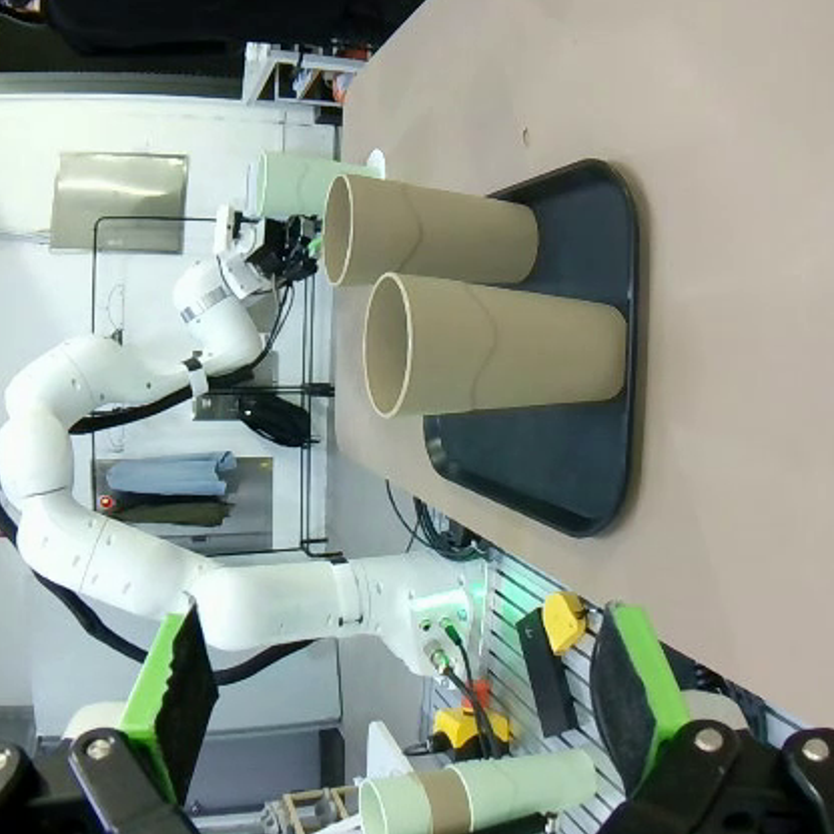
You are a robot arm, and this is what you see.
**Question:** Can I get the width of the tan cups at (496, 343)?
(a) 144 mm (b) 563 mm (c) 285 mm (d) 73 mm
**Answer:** d

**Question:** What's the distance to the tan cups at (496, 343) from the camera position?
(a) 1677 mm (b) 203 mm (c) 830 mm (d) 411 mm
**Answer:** d

